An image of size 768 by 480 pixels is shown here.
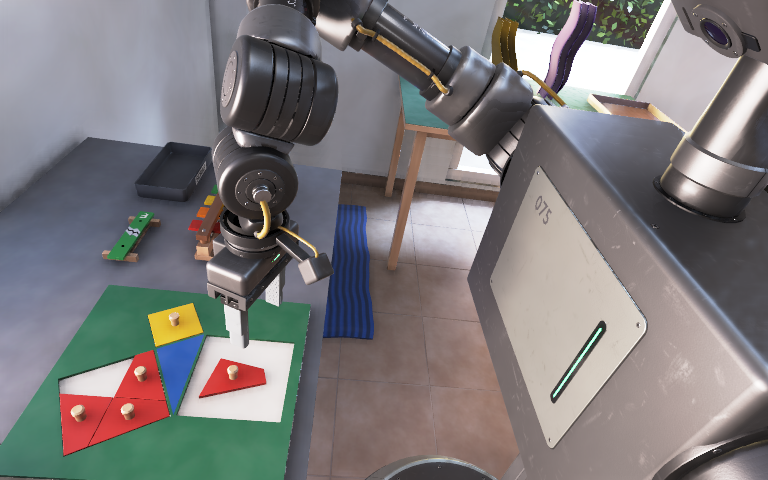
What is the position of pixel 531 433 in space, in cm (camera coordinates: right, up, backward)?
(14.1, -18.5, -42.4)

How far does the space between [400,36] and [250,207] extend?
0.931ft

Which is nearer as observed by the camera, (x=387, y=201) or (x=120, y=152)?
(x=120, y=152)

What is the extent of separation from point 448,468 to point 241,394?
69.0cm

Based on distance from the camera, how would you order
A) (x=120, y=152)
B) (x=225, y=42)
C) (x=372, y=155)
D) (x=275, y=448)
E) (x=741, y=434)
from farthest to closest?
1. (x=372, y=155)
2. (x=225, y=42)
3. (x=120, y=152)
4. (x=275, y=448)
5. (x=741, y=434)

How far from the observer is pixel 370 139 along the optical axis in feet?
7.949

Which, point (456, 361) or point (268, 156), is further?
point (456, 361)

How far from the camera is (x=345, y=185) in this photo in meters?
2.563

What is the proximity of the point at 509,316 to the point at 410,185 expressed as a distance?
4.307ft

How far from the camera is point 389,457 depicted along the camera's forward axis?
136.7cm

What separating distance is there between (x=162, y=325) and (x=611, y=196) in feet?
2.190

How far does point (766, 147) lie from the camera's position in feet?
0.993

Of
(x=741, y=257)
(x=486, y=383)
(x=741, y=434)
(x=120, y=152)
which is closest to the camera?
(x=741, y=434)

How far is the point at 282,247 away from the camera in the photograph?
445mm

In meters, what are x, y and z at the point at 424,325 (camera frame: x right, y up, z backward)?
(0.166, -0.351, -1.815)

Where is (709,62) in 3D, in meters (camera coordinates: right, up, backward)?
(1.616, 0.881, -2.198)

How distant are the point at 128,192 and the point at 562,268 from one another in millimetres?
955

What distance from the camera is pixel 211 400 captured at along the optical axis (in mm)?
630

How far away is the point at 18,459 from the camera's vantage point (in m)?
0.529

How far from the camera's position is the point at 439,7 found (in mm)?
2025

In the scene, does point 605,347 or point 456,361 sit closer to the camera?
point 605,347

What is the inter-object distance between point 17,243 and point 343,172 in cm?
181.8

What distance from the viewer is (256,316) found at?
2.476ft
